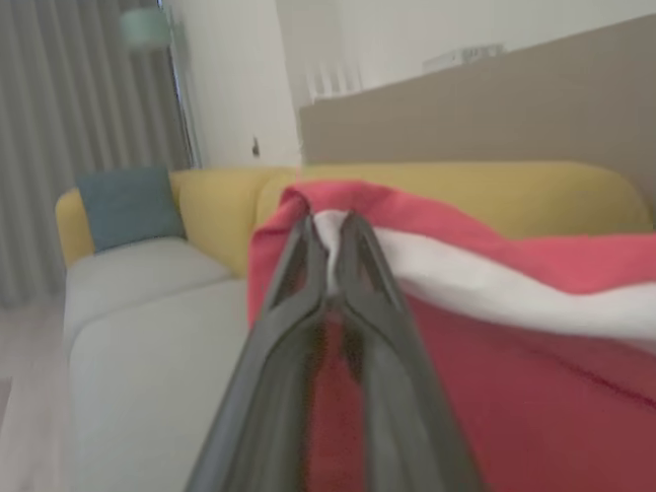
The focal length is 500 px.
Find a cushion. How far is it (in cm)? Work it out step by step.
Position in the image: (128, 200)
Edges: (86, 214), (172, 199)
Size in pixels = sqrt((172 - 86)^2 + (214 - 199)^2) = 87 px
True size ≈ 43.7 cm
Distance = focal length * true size / size in pixels = 500 * 43.7 / 87 = 251.1 cm
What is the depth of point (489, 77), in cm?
106.2
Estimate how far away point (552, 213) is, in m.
0.69
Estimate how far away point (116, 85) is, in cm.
351.8
